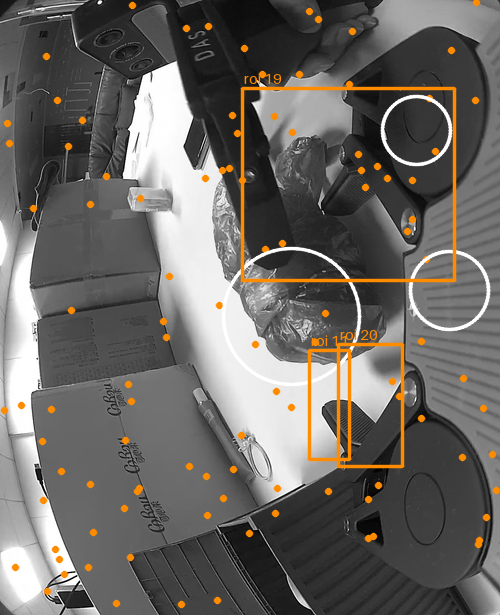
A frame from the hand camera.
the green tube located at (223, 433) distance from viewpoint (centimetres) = 35.7
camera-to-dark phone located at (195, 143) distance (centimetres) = 31.7
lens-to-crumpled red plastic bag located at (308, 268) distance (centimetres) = 12.1
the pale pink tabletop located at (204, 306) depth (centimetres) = 37.5
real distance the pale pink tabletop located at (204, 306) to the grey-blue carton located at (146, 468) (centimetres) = 23.2
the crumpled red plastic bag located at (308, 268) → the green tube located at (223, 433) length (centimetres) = 30.6
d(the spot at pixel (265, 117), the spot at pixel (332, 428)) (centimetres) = 23.8
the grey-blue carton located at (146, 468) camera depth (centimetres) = 31.4
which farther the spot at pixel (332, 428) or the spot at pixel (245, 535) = spot at pixel (245, 535)
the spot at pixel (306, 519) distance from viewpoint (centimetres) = 12.4
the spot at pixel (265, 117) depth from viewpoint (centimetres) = 20.8
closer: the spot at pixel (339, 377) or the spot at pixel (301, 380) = spot at pixel (339, 377)
